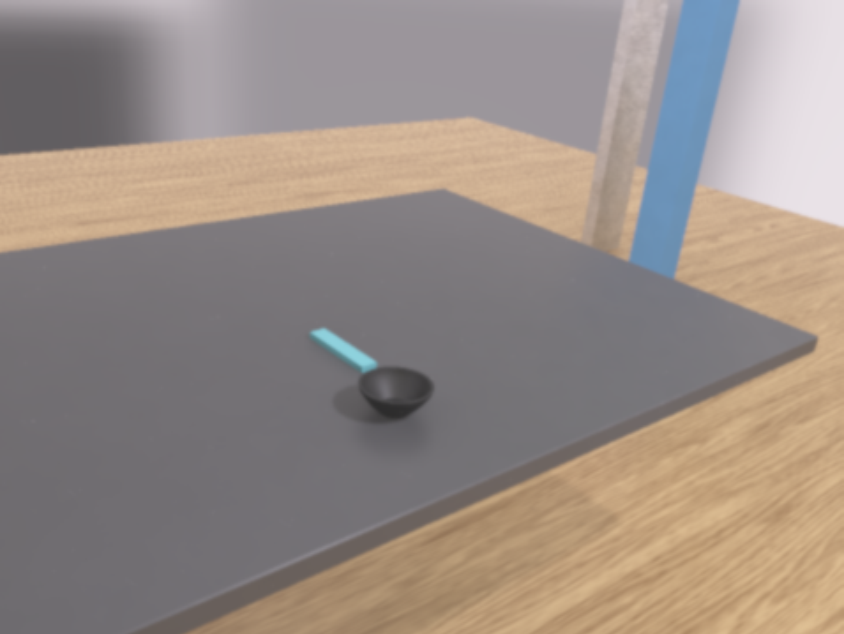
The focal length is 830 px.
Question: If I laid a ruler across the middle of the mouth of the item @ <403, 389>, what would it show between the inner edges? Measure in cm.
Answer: around 8 cm

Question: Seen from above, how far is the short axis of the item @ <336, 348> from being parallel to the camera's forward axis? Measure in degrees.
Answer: around 49°

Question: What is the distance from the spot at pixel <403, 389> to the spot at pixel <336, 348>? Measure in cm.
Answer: around 14 cm

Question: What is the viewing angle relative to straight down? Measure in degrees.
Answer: around 66°

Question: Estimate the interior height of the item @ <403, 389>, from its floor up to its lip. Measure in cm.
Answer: around 3 cm

